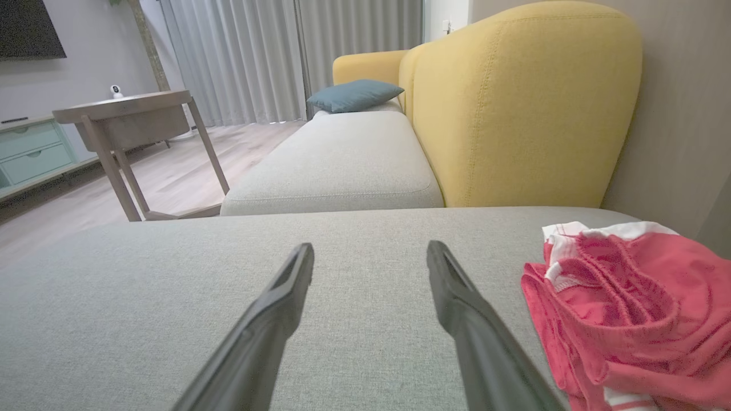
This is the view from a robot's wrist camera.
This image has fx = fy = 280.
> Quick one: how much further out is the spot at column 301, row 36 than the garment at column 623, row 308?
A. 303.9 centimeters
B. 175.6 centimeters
A
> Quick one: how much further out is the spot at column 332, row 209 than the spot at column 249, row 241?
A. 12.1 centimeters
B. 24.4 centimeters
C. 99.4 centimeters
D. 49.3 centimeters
B
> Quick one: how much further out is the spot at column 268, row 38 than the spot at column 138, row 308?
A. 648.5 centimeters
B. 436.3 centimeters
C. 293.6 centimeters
C
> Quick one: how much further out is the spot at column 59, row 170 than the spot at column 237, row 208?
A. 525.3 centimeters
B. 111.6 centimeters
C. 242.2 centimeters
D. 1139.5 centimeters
B
